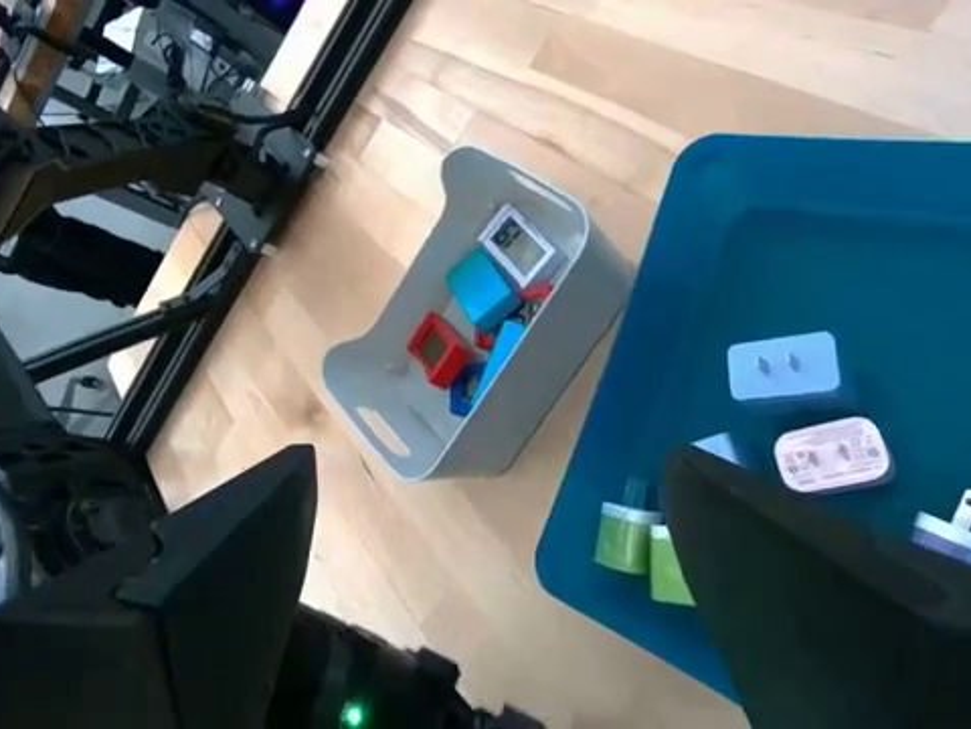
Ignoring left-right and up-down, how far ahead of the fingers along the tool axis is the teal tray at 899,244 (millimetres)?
229 millimetres
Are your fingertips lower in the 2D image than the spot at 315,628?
no
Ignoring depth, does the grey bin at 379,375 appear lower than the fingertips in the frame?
no
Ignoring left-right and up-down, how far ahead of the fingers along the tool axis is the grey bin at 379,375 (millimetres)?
369 millimetres
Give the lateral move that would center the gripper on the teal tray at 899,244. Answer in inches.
right: 8.6 inches
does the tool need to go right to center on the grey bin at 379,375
no
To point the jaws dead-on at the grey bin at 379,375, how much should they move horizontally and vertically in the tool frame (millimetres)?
left: 54 millimetres, down: 132 millimetres
